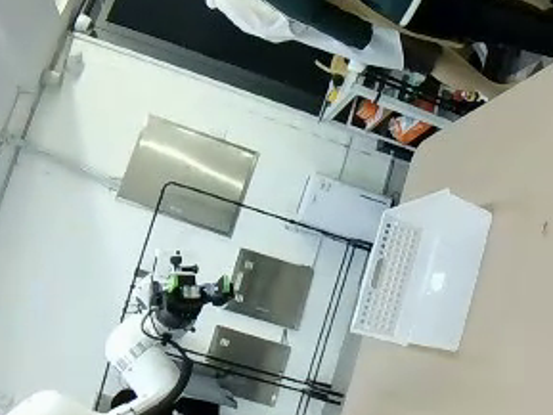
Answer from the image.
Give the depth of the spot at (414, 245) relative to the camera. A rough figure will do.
110 centimeters.
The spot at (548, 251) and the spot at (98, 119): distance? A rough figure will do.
393 centimeters.
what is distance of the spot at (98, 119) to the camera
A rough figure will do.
432 centimeters.
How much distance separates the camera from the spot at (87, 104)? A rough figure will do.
432 centimeters.
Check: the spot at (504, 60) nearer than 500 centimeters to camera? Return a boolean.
True
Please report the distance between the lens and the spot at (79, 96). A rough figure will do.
432 centimeters.
